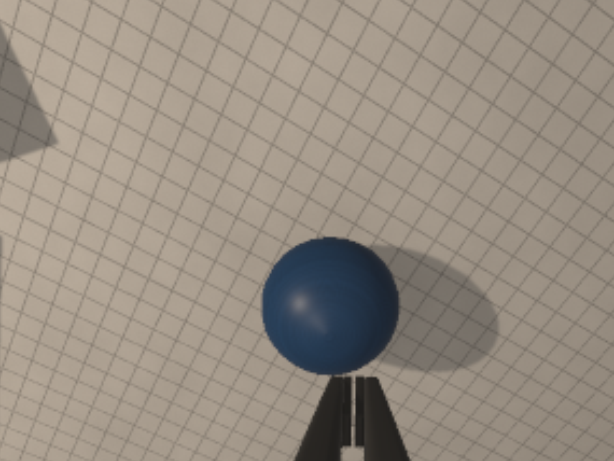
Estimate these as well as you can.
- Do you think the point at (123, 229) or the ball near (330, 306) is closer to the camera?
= ball near (330, 306)
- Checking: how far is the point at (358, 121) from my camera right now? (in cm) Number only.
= 22.0
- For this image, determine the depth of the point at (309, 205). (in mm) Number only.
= 231
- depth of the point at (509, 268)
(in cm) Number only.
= 22.8
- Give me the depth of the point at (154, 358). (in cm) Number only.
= 25.8
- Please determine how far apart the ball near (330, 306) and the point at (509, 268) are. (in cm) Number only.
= 11.7
